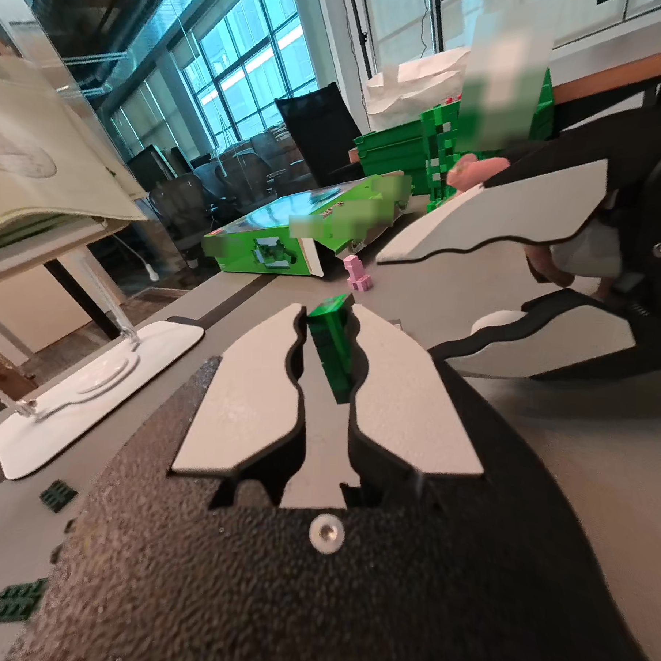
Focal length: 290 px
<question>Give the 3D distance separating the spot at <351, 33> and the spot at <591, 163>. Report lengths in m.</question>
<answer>Looks like 4.86 meters.</answer>
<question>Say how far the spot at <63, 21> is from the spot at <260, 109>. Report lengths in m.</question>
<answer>Just about 2.40 meters.</answer>
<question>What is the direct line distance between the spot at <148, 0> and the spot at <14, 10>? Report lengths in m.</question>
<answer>They're about 2.67 meters apart.</answer>
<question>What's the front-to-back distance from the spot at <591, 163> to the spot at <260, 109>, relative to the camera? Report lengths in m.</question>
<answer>4.50 meters behind.</answer>
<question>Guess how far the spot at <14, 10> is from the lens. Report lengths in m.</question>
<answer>I'd estimate 1.78 meters.</answer>
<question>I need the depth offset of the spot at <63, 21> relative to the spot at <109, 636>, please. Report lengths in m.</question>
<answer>The spot at <63, 21> sits 3.35 meters further back.</answer>
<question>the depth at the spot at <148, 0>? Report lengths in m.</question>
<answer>The camera is 3.51 meters from the spot at <148, 0>.</answer>
